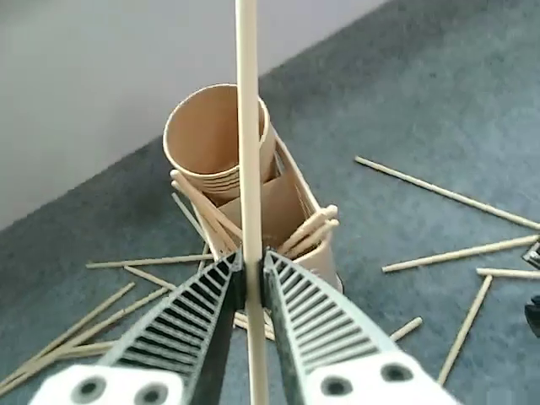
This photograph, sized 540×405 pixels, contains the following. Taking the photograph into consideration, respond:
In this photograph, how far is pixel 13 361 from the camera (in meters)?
0.421

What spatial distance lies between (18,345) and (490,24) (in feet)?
2.211

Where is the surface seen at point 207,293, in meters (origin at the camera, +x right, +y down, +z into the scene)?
(-0.018, 0.026, 0.109)

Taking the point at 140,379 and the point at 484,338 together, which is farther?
the point at 484,338

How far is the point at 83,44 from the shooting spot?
38.4 centimetres

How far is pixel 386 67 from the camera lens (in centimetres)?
47.9

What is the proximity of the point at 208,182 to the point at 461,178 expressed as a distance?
0.897ft

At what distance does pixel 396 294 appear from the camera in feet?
1.163

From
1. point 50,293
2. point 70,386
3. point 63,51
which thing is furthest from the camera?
point 50,293

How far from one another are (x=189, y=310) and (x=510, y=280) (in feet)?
1.094

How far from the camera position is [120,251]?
17.76 inches

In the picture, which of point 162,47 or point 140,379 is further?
point 162,47

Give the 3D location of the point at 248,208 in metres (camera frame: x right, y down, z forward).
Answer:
(-0.007, 0.002, 0.128)

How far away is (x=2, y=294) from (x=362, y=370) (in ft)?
1.725

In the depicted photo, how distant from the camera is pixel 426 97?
0.445 metres

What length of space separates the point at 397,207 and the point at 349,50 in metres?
0.238

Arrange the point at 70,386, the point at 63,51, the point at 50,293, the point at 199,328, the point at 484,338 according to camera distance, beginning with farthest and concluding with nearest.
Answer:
1. the point at 50,293
2. the point at 63,51
3. the point at 484,338
4. the point at 199,328
5. the point at 70,386

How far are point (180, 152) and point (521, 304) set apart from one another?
31.1 cm

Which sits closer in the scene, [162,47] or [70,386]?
[70,386]

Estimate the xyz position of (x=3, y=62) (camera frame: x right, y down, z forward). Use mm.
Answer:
(-254, -133, 361)

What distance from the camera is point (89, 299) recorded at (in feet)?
1.416

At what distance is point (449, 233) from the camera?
0.369m

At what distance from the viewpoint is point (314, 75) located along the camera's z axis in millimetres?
502
